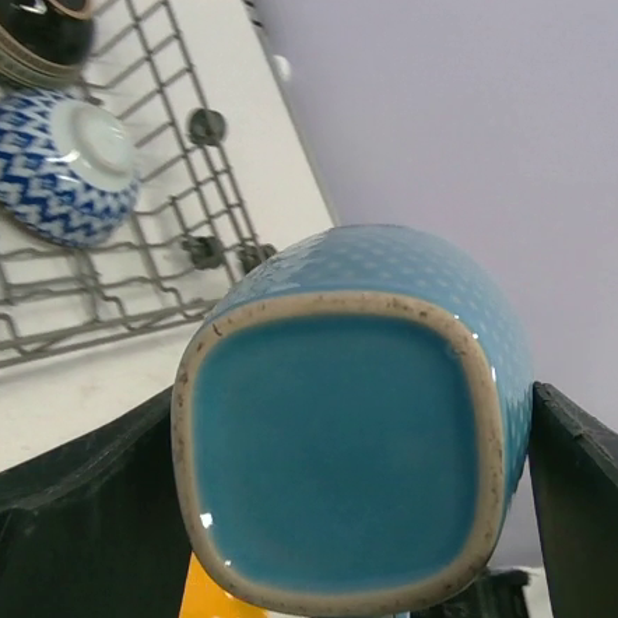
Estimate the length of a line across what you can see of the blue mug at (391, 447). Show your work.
Actual span: about 5.4 cm
Edge pixels: (195, 336), (505, 512)
Span in the image = sqrt((505 - 195)^2 + (512 - 336)^2) = 356 px
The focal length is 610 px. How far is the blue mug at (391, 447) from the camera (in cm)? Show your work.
Distance = focal length * actual span / span in the image = 610 * 5.4 / 356 = 9.3 cm
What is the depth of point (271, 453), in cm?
9.3
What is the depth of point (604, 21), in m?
0.701
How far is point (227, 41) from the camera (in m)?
0.719
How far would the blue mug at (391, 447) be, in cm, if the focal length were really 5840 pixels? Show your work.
Distance = focal length * actual span / span in the image = 5840 * 5.4 / 356 = 88.6 cm
